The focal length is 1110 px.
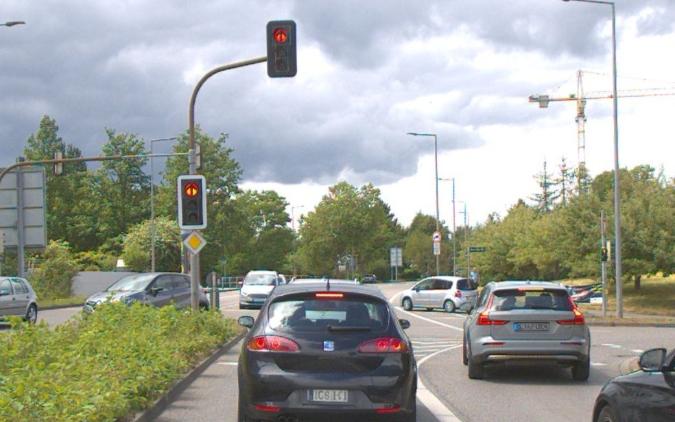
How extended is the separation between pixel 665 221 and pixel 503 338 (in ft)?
129

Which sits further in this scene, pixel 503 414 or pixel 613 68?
pixel 613 68

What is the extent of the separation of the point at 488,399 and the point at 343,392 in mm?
4749

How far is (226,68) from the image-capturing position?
24595 millimetres

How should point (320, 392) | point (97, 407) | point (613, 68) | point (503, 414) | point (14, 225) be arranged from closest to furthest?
point (97, 407) → point (320, 392) → point (503, 414) → point (613, 68) → point (14, 225)

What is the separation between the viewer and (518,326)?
16.0 meters

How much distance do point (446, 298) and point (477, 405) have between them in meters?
35.9

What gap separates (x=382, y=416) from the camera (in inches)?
392

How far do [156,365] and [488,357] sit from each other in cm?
645

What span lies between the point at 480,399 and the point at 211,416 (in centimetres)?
397

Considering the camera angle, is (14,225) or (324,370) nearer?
(324,370)

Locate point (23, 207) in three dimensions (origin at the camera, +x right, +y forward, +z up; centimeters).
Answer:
(-1365, 4799, 15)

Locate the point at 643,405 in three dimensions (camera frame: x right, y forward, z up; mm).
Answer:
(2030, 7341, -1230)

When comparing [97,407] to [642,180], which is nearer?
[97,407]

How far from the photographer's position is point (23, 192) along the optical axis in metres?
48.1

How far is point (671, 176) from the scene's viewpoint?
5484 cm

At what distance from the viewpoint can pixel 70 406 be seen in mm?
9340

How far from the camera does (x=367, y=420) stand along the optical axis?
9872mm

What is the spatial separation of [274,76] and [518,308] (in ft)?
31.5

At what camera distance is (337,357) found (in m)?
10.1

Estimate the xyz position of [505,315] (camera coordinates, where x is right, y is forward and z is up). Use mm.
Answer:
(2477, 16368, -1473)

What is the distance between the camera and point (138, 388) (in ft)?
32.9

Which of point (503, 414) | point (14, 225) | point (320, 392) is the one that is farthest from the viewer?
point (14, 225)
